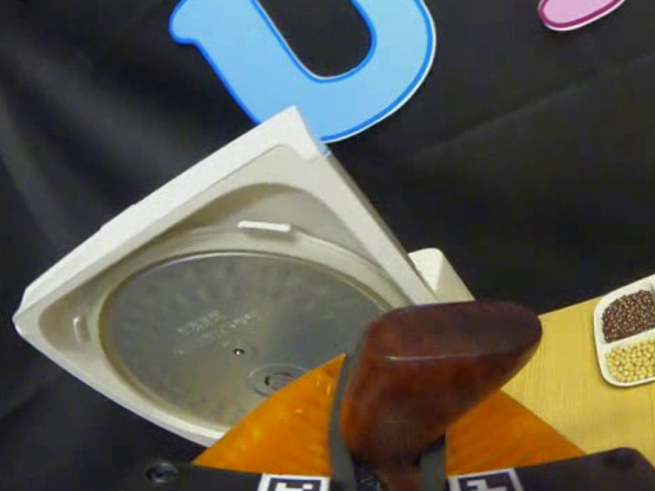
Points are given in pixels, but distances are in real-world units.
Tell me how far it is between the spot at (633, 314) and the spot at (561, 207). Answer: 19.2 centimeters
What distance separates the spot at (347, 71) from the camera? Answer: 50.7 centimeters
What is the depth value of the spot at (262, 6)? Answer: 48.7 centimeters
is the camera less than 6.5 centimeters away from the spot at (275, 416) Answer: No
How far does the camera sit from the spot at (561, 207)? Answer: 52.9 centimeters
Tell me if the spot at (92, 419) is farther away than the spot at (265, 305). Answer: Yes
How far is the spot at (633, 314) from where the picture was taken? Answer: 42.1 centimeters
